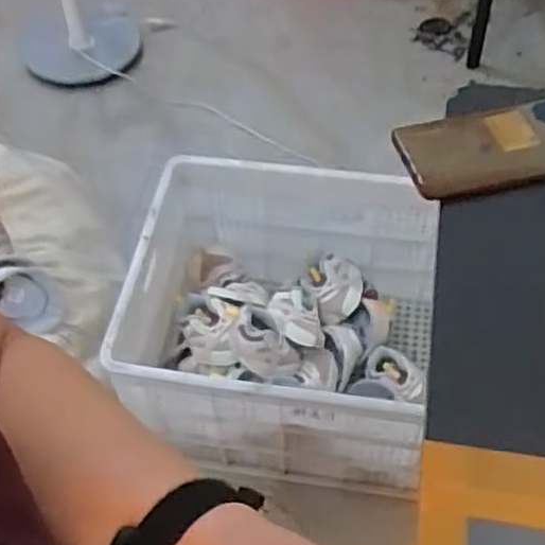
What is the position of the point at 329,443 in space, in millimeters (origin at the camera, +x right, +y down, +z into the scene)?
(82, 248, 1065)

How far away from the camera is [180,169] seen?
4.001 ft

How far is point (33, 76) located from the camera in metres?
1.982

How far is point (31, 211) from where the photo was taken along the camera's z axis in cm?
124.5

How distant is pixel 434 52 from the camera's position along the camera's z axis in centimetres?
188.0

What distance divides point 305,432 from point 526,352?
627mm

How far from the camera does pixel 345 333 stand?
1.260 metres

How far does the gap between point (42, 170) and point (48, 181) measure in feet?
0.118

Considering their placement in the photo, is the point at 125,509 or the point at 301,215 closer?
the point at 125,509

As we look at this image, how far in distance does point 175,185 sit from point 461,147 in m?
0.757

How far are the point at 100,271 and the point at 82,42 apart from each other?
35.34 inches

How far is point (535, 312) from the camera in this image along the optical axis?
49.2cm

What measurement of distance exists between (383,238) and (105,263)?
47.0cm

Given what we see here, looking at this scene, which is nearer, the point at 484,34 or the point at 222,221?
the point at 222,221

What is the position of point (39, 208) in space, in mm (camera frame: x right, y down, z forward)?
(-388, -106, 1257)

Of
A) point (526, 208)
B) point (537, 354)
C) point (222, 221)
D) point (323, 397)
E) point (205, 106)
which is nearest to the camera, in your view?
point (537, 354)

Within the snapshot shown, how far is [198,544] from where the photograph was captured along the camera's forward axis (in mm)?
302

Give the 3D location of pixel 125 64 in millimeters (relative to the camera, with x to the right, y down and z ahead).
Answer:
(-389, -551, 2017)

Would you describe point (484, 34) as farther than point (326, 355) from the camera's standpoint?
Yes

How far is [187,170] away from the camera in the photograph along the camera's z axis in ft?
4.018

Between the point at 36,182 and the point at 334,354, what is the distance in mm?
579

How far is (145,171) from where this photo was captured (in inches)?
66.13

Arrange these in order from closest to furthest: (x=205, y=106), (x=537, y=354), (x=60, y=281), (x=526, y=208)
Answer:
(x=537, y=354), (x=526, y=208), (x=60, y=281), (x=205, y=106)
